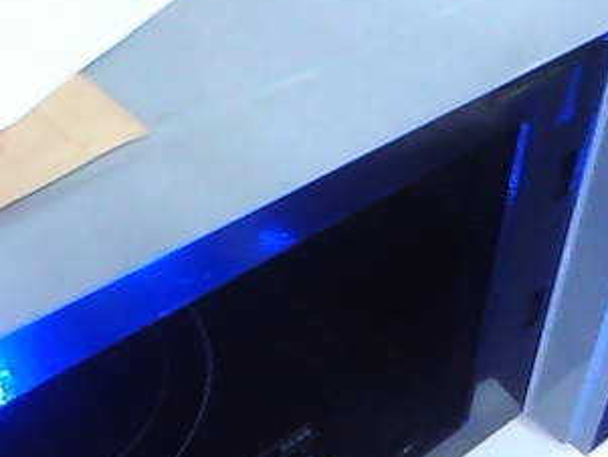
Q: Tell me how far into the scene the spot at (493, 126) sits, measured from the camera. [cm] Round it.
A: The spot at (493, 126) is at a depth of 27 centimetres.
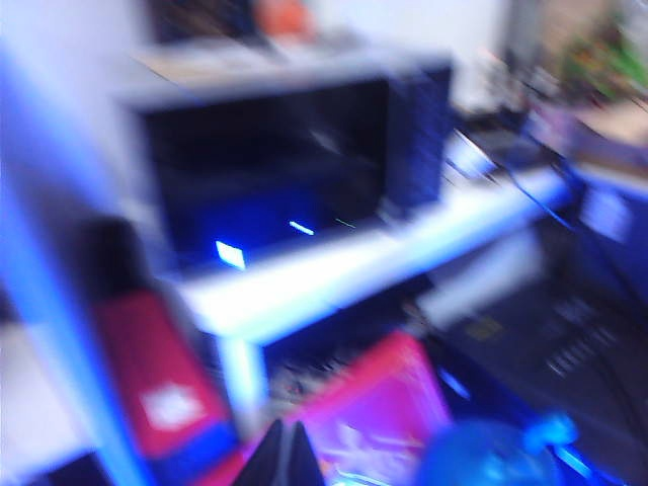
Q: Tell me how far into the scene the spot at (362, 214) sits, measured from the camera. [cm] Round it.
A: The spot at (362, 214) is at a depth of 73 centimetres.
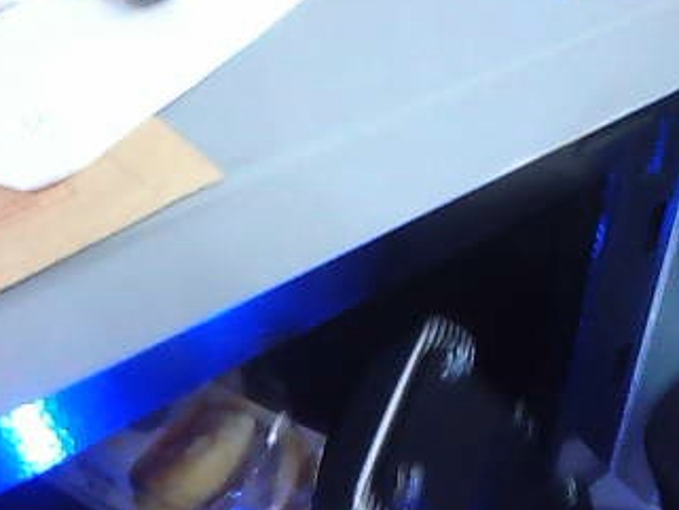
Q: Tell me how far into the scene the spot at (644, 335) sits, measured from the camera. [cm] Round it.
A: The spot at (644, 335) is at a depth of 37 centimetres.
